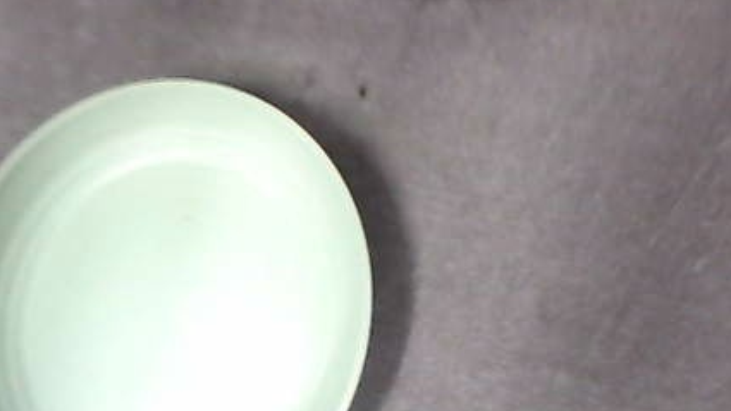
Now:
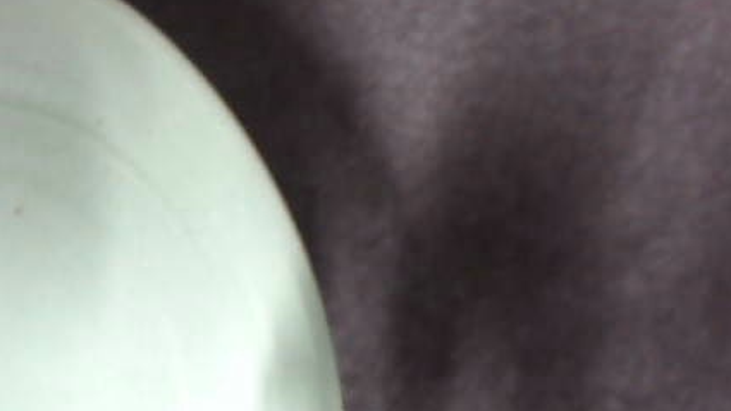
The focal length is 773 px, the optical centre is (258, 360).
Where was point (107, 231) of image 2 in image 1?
[240, 214]
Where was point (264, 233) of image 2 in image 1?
[328, 192]
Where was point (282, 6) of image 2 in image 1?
[332, 109]
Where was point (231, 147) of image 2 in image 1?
[314, 152]
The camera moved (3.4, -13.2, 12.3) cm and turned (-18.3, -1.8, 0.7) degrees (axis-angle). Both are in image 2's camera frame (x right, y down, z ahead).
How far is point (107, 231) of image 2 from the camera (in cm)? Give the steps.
In image 1: (240, 214)
Lens distortion: small
With the camera's turn undone = (240, 214) rotated by (18.3, 1.8, -0.7) degrees = (260, -68)
Disparity in y = -68 - 231 = -299 px
Pixels from centre = -68 - 360 = -428 px
Depth = (focal length * move down - pixels from centre * move ahead) / disparity = (773 * (-13.2) - (-428) * 12.3) / (-299) = (-10203.6 - (-5264.4)) / (-299) = -4939.2 / (-299) = 16.5 cm
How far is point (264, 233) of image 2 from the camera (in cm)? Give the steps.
In image 1: (328, 192)
Lens distortion: small
With the camera's turn undone = (328, 192) rotated by (18.3, 1.8, -0.7) degrees = (360, -99)
Disparity in y = -99 - 233 = -332 px
Pixels from centre = -99 - 360 = -459 px
Depth = (focal length * move down - pixels from centre * move ahead) / disparity = (773 * (-13.2) - (-459) * 12.3) / (-332) = (-10203.6 - (-5645.7)) / (-332) = -4557.9 / (-332) = 13.7 cm
